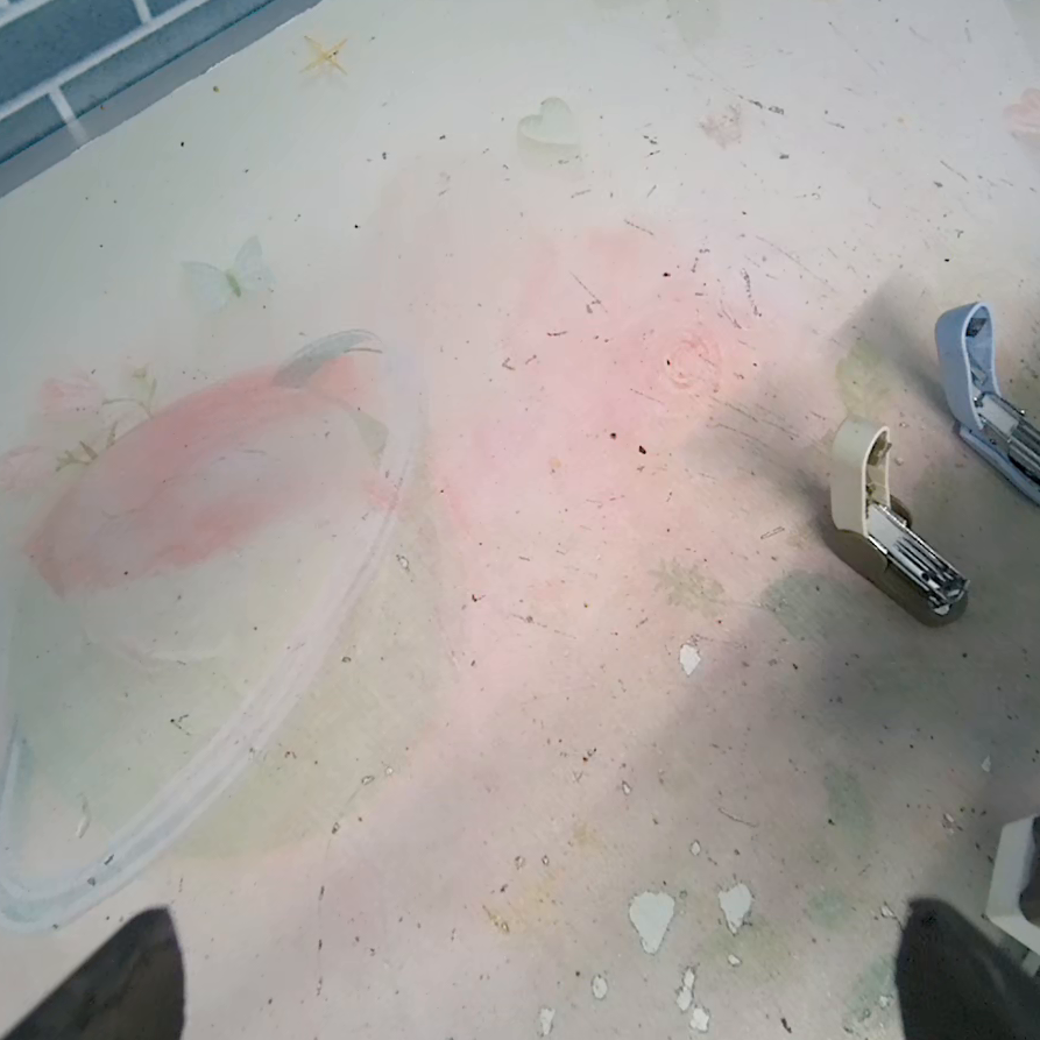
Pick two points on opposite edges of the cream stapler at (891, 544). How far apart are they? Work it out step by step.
Real size ~ 9.7 cm
Opposite edges: (835, 438), (933, 623)
Size in the image = sqrt((933 - 835)**2 + (623 - 438)**2) = 209 px
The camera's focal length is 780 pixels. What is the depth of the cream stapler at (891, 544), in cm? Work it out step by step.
Distance from the camera = focal length * real size / size in the image = 780 * 9.7 / 209 = 36.2 cm
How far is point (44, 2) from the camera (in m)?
0.398
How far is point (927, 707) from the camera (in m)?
0.355
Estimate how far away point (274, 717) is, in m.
0.335
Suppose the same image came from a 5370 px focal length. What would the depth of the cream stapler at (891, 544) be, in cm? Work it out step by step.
Distance from the camera = focal length * real size / size in the image = 5370 * 9.7 / 209 = 249.2 cm
